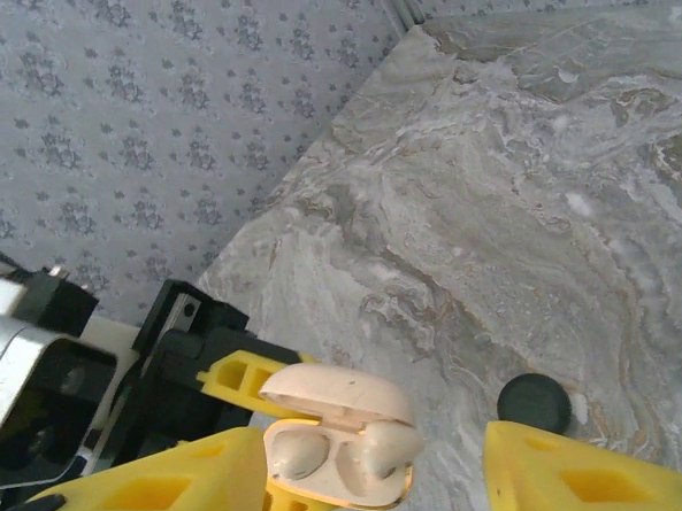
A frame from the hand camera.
Tell me how far the end effector's fingertips are from the flat black round disc.
Answer:
approx. 9.6 inches
Before approaching the case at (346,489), how far must I move horizontally and vertically to be lined up?
Answer:
left 0.3 inches, down 1.7 inches
Looking at this photo, what's the depth of the case?
Answer:
approx. 5.3 inches
